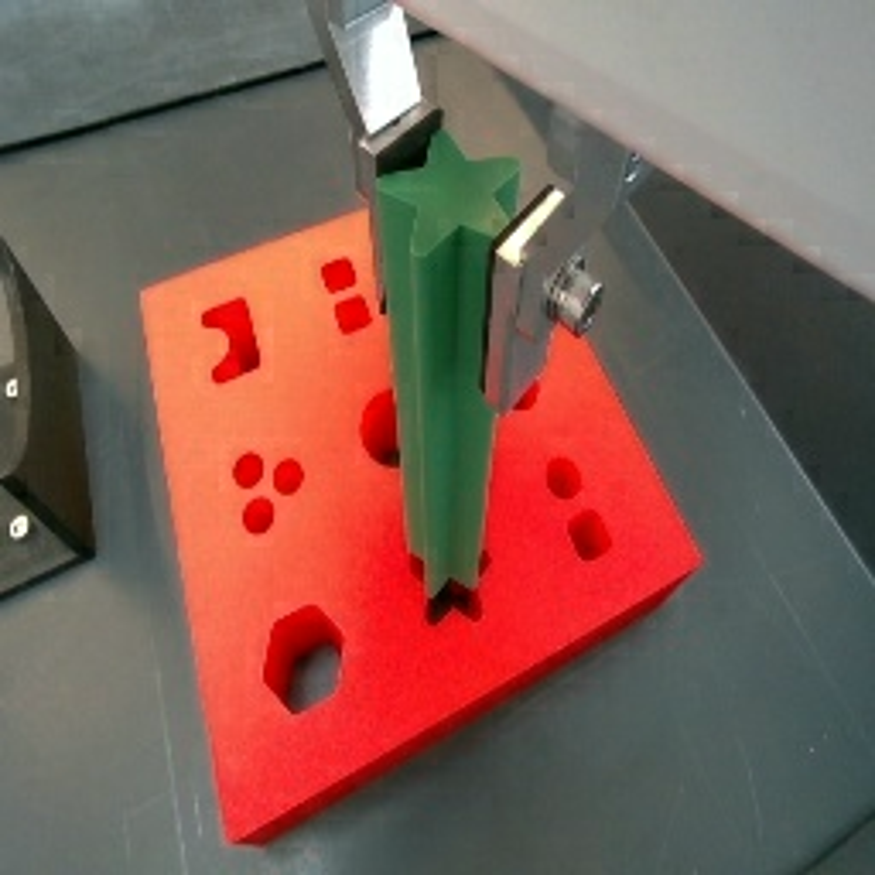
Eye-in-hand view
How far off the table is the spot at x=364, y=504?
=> 1.9 inches.
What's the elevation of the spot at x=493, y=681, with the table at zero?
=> 1.9 inches.
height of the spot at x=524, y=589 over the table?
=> 1.9 inches.
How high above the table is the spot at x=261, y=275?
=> 2.0 inches.
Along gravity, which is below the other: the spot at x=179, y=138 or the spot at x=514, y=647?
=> The spot at x=179, y=138.
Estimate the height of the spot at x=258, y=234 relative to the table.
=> 0.0 inches.
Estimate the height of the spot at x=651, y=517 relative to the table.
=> 1.9 inches.
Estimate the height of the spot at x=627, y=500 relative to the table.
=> 1.9 inches.
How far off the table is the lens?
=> 11.2 inches.
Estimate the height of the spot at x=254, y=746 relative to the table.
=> 1.9 inches.
